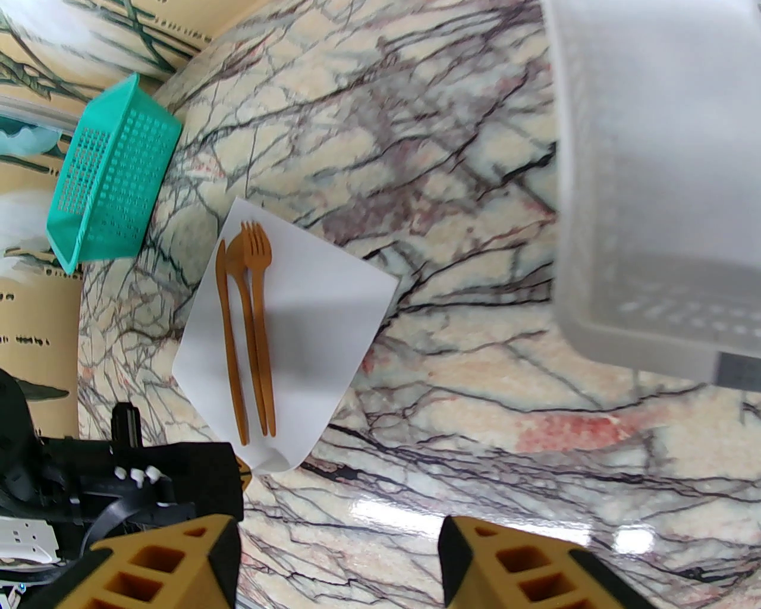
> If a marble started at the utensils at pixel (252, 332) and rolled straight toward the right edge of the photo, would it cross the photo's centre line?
yes
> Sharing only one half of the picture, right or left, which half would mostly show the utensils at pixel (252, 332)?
left
